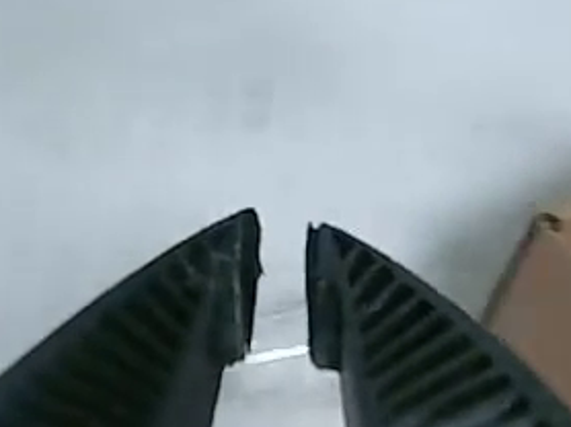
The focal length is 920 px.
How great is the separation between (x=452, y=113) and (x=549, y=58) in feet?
0.199

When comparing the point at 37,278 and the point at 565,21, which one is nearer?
the point at 37,278

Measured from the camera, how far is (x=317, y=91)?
0.285 m

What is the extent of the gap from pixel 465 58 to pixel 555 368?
14.1 cm

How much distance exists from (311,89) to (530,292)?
0.354 ft

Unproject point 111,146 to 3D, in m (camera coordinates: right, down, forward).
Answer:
(-0.047, -0.018, 0.255)

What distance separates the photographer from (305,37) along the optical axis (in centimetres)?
30.1

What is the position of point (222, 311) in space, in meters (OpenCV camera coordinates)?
(-0.008, 0.012, 0.122)

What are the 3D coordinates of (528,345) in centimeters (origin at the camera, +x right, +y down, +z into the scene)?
(5.4, 2.9, 21.0)

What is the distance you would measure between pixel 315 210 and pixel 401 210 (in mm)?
25

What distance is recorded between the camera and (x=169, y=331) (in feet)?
0.364

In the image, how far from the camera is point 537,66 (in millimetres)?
322

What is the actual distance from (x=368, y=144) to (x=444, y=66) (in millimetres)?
54

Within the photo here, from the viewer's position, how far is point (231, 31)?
29.6 cm

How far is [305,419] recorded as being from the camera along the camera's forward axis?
212mm

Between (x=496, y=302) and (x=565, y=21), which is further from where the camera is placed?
(x=565, y=21)

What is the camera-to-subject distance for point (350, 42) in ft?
1.002

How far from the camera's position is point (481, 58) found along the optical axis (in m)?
0.318

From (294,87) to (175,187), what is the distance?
5.7cm

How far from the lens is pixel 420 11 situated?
32.8cm
